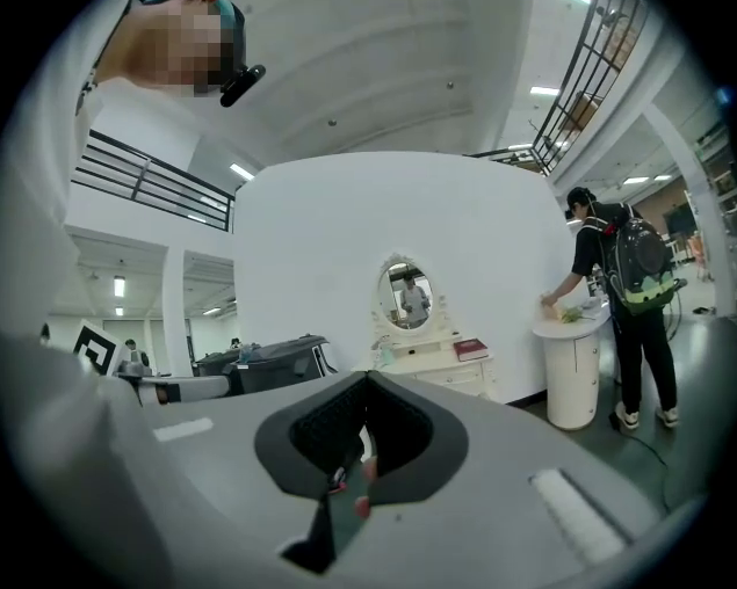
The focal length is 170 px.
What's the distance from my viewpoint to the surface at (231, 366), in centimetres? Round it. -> approx. 128 cm
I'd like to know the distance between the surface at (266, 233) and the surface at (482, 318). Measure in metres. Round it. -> approx. 2.52 m
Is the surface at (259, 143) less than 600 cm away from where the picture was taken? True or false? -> true
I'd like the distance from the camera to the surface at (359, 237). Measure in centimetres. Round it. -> approx. 159 cm
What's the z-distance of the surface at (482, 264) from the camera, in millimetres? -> approx. 1270 mm
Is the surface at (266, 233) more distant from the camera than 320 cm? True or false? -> false
